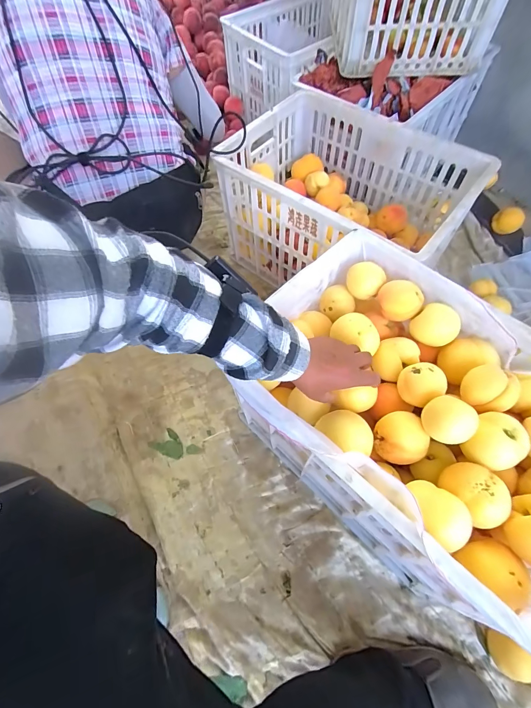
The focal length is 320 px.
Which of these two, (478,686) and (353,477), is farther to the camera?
(478,686)

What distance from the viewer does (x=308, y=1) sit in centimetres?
113.6

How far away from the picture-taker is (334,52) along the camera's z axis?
0.901 metres

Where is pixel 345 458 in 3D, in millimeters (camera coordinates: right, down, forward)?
(95, 124, 381)

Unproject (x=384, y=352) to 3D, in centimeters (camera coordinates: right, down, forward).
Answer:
(18.8, -0.2, 50.3)

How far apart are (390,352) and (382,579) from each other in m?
0.410

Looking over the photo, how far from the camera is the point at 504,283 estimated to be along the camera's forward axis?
32.77 inches

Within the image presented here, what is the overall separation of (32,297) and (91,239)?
0.190ft

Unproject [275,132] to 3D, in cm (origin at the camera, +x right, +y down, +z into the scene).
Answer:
(2.5, -55.2, 79.7)

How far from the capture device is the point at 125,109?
577 mm

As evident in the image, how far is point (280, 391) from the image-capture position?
54.5cm

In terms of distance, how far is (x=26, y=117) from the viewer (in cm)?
54.0

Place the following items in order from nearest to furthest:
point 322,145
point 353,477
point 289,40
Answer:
1. point 353,477
2. point 322,145
3. point 289,40

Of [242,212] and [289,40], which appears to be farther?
[289,40]

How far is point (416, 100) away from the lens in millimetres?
776

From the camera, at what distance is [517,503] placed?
1.302ft

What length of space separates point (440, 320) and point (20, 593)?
582 millimetres

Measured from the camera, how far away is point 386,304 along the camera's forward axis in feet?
1.736

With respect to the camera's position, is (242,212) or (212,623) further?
(242,212)

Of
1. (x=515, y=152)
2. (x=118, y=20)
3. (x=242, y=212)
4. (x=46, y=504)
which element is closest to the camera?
(x=46, y=504)

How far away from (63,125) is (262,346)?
1.806 ft

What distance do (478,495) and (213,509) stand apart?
0.462m

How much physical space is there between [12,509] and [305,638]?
52.1 centimetres
